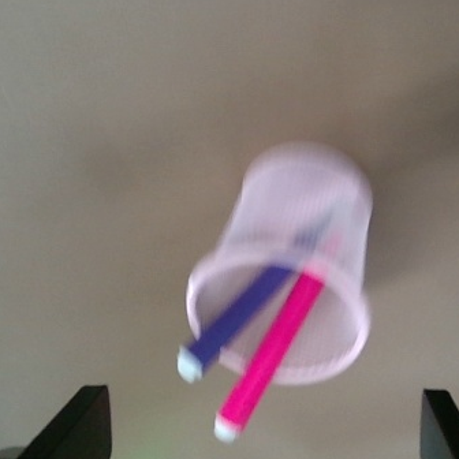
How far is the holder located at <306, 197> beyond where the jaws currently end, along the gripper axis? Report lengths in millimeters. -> 139 mm
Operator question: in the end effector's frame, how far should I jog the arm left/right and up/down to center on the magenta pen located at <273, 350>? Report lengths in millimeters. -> Left: 5 mm; down: 29 mm
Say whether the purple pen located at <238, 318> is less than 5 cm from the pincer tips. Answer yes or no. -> No
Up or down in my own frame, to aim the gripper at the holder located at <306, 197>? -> Up
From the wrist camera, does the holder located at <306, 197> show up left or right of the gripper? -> Right
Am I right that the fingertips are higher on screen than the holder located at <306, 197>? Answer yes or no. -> No
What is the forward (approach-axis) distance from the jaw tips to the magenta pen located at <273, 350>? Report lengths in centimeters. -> 11.3 cm
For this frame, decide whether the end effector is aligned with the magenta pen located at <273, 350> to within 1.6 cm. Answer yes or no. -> No
